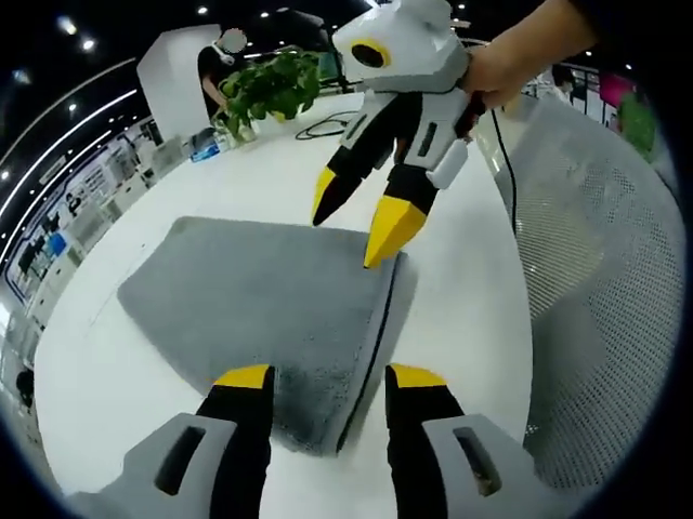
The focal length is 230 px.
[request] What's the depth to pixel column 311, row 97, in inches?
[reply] 21.5 in.
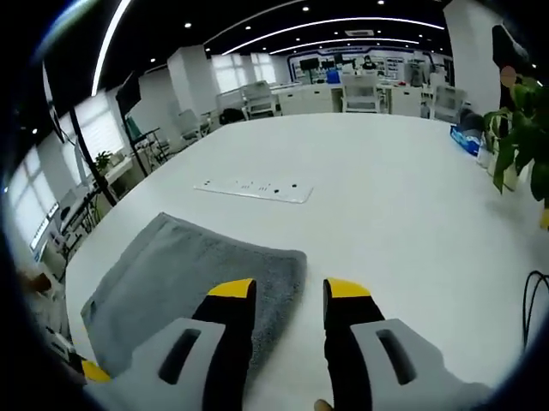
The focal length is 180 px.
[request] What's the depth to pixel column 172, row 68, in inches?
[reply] 114.8 in.
